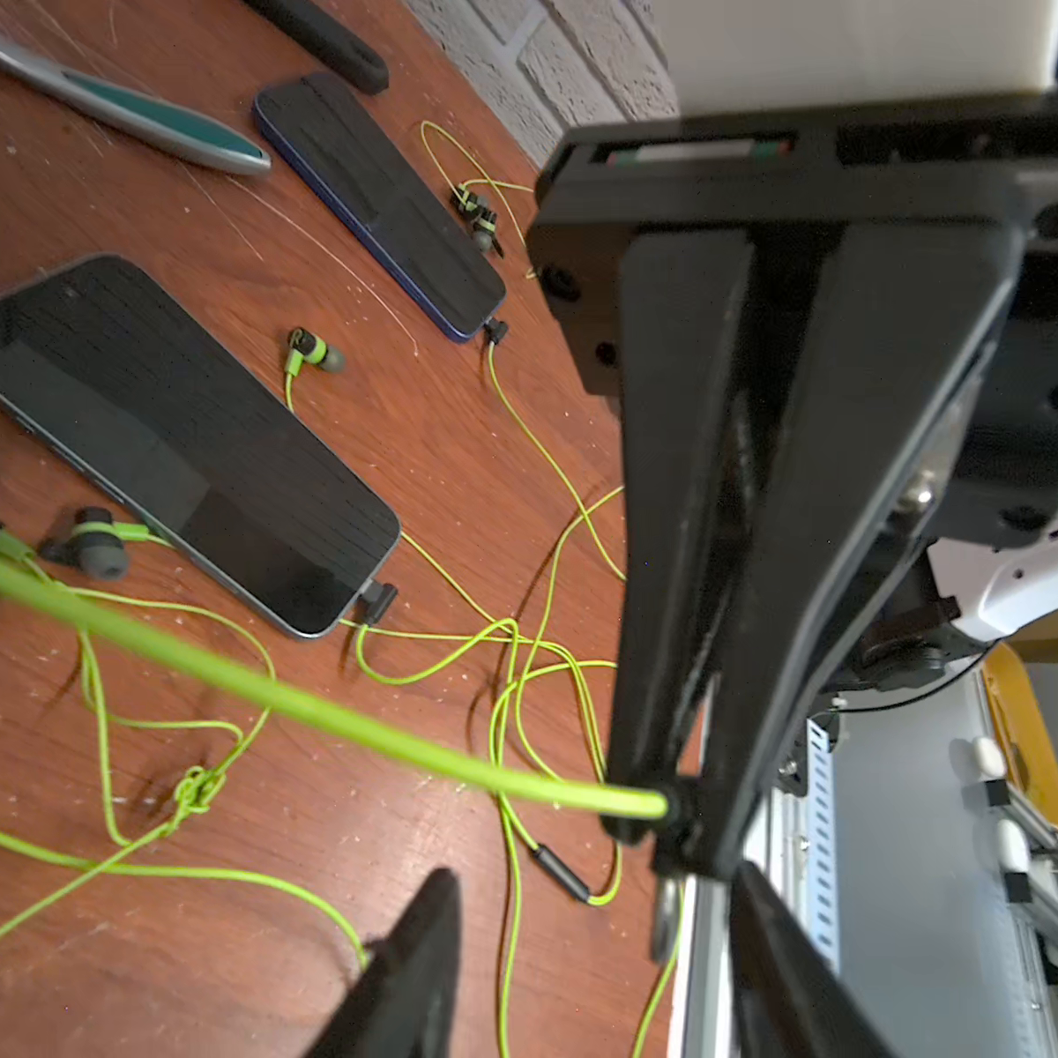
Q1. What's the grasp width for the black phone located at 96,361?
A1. Roughly 7.1 centimetres.

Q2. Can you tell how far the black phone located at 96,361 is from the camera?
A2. It's 21.2 centimetres away.

